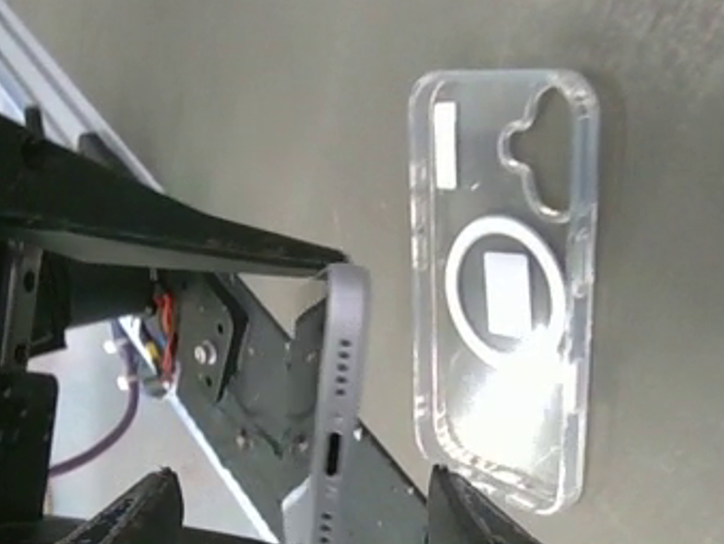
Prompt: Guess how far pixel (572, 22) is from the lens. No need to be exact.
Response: 26 centimeters

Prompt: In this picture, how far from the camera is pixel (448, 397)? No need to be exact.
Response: 34 centimeters

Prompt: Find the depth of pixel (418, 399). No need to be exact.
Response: 35 centimeters

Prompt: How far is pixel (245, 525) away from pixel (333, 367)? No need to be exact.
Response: 36 centimeters

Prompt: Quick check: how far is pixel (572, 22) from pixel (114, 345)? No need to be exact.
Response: 42 centimeters

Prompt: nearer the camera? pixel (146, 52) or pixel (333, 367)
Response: pixel (333, 367)

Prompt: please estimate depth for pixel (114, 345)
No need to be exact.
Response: 59 centimeters

